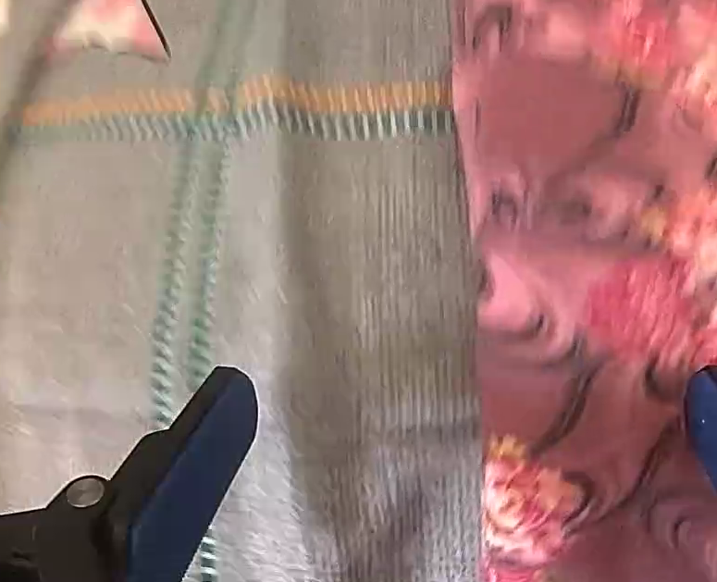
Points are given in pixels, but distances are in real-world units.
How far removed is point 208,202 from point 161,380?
4.7 cm

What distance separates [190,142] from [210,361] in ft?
0.204

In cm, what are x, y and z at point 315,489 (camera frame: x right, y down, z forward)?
(-1.1, 4.5, 12.4)

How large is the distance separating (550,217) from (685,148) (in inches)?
1.47

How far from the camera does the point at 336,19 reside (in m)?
0.170

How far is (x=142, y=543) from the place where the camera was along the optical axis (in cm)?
7.0

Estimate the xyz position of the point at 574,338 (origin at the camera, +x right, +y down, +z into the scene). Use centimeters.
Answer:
(3.9, 0.9, 9.8)

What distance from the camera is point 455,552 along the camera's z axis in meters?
0.117

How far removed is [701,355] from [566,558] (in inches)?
1.84

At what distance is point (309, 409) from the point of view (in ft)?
0.418

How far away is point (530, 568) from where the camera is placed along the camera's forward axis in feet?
0.298

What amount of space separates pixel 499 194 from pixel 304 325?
0.054 m

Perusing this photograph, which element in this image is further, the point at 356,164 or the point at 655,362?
the point at 356,164

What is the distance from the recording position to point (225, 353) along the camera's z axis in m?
0.132

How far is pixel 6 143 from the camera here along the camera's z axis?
0.522ft

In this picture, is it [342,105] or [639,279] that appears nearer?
[639,279]

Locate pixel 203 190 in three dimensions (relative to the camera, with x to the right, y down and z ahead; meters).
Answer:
(-0.042, -0.026, 0.147)

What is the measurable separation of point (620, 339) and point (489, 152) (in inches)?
1.81

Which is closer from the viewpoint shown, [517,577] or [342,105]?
[517,577]

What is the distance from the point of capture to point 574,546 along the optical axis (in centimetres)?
9.0

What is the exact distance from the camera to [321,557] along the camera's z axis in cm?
11.8
